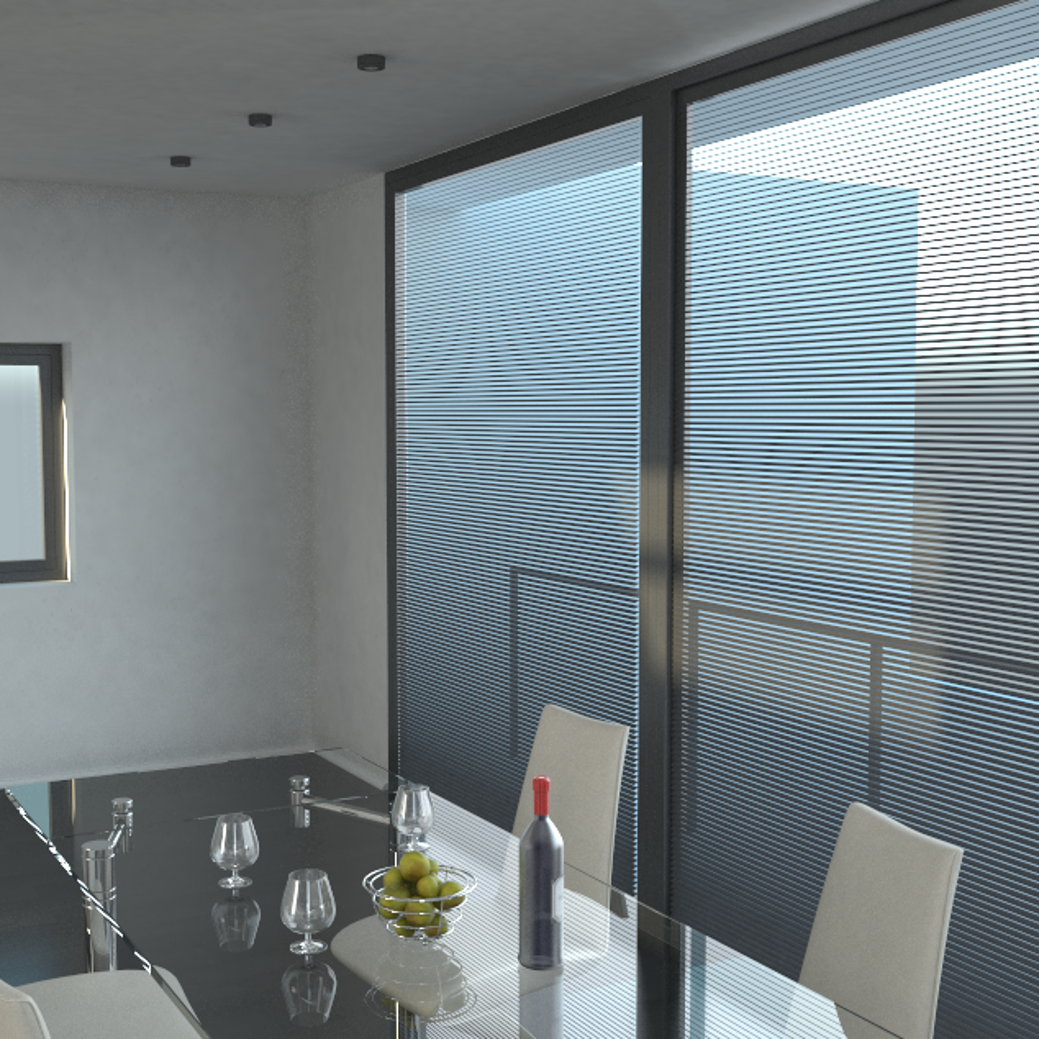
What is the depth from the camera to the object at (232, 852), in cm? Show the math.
Opposite edges: (234, 813), (234, 890)
Real span across the line of sight ≈ 15.7 cm
Span in pixels = 890 - 813 = 77 px
Focal length ≈ 1450 px
Distance from the camera = focal length · real span / span in pixels = 1450 · 15.7 / 77 = 295.6 cm
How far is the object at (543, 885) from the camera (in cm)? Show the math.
Opposite edges: (541, 776), (541, 970)
Real span across the line of sight ≈ 33.3 cm
Span in pixels = 970 - 776 = 194 px
Distance from the camera = focal length · real span / span in pixels = 1450 · 33.3 / 194 = 248.9 cm
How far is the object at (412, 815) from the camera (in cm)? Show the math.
Opposite edges: (403, 780), (403, 852)
Real span across the line of sight ≈ 15.7 cm
Span in pixels = 852 - 780 = 72 px
Distance from the camera = focal length · real span / span in pixels = 1450 · 15.7 / 72 = 316.2 cm
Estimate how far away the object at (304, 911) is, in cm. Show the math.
Opposite edges: (308, 868), (308, 955)
Real span across the line of sight ≈ 15.5 cm
Span in pixels = 955 - 868 = 87 px
Distance from the camera = focal length · real span / span in pixels = 1450 · 15.5 / 87 = 258.3 cm
